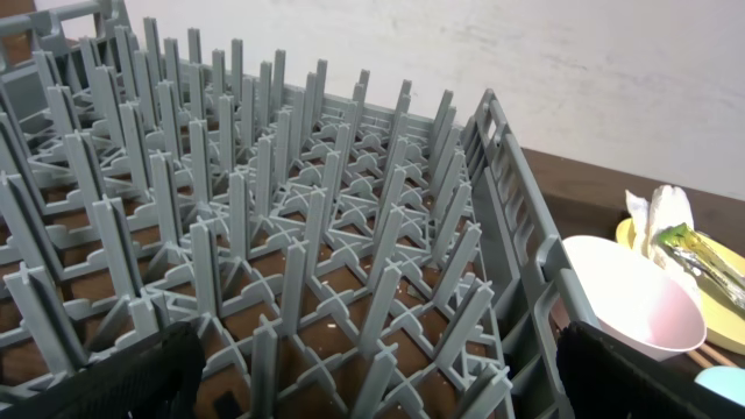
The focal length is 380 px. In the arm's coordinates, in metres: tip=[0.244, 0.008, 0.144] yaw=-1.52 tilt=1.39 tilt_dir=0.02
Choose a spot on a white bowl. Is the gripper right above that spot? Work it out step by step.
White bowl: at (647, 312)
Where the gripper would land: below the image
Offset right in the image: about 0.271 m
Offset up in the image: about 0.156 m
Image right, in the arm's axes = (cos(yaw), sin(yaw)) = (cos(-1.52), sin(-1.52)) = (0.051, -0.999)
Image up, in the arm's axes = (-sin(yaw), cos(yaw)) = (0.999, 0.051)
Move = offset right * image right + offset up * image up = 0.271 * (0.051, -0.999) + 0.156 * (0.999, 0.051) = (0.170, -0.263) m
Goal = tip + move = (0.244, 0.008) + (0.170, -0.263) = (0.414, -0.255) m
Length of the move = sqrt(0.170^2 + (-0.263)^2) = 0.313 m
Lined up (within 0.02 m)? 0.313 >= 0.02, so no
